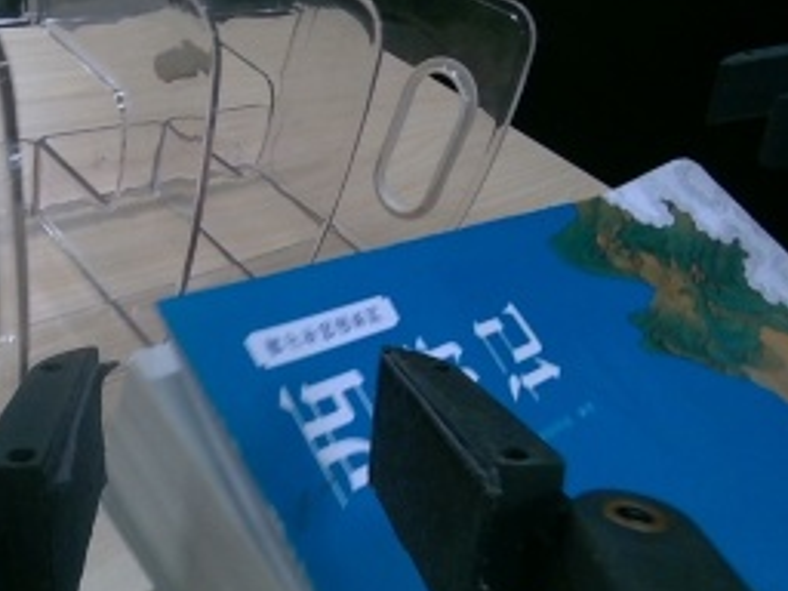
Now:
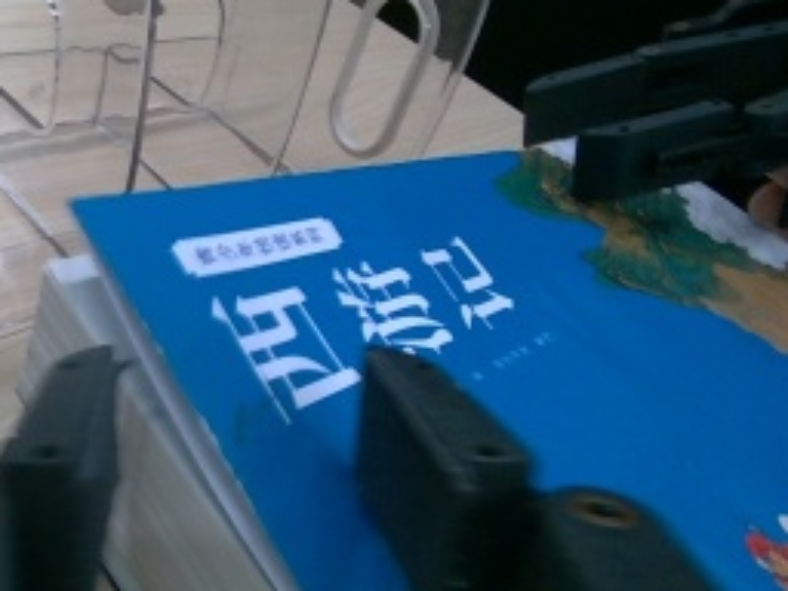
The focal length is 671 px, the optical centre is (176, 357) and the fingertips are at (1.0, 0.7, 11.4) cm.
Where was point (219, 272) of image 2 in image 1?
[286, 361]
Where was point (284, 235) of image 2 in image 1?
[346, 317]
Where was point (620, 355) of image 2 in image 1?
[659, 429]
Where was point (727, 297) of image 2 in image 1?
[771, 365]
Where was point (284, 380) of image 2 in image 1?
[342, 463]
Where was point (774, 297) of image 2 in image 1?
out of view
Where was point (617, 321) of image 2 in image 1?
[656, 394]
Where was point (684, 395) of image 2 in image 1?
[726, 470]
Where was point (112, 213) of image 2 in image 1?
[195, 312]
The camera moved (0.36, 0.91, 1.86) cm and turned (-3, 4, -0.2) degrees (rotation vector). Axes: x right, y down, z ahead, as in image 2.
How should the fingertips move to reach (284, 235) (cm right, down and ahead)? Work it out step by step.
Same point in image 1: (346, 317)
Lens distortion: small
Without the rotation = (346, 317) rotated by (3, -4, 0.2) degrees = (298, 283)
Shift in y = 283 − 235 = 48 px
Pixels from centre = 283 − 357 = -74 px
Depth = (focal length × move down − pixels from centre × move ahead) / shift = (671 × 0.91 − (-74) × 1.86) / 48 = (610.61 − (-137.64)) / 48 = 748.25 / 48 = 15.6 cm
Right of the camera = (x − centre x) × depth / focal length = (284 − 176) × 15.6 / 671 = 2.5 cm
Down from the camera = (y − centre y) × depth / focal length = (235 − 357) × 15.6 / 671 = -2.8 cm
From the fingertips = (right, down, depth) − fingertips = (2.5, -2.8, 15.6) − (1.0, 0.7, 11.4) = (1.5, -3.5, 4.2) cm
Would closing now pinch that exact spot? no
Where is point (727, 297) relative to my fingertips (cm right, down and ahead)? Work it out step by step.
Same point in image 1: (771, 365)
Lens distortion: small
Without the rotation = (771, 365) rotated by (3, -4, 0.2) degrees = (692, 332)
Shift in x = 692 − 727 = -35 px
Pixels from centre = 692 − 176 = 516 px
Depth = (focal length × move right − pixels from centre × move ahead) / shift = (671 × 0.36 − 516 × 1.86) / (-35) = (241.56 − 959.76) / (-35) = -718.2 / (-35) = 20.5 cm
Right of the camera ≈ 17.1 cm
Down from the camera ≈ -1.9 cm
From the fingertips = (right, down, depth) − fingertips = (17.1, -1.9, 20.5) − (1.0, 0.7, 11.4) = (16.1, -2.6, 9.1) cm
Would closing now pinch that exact spot? no
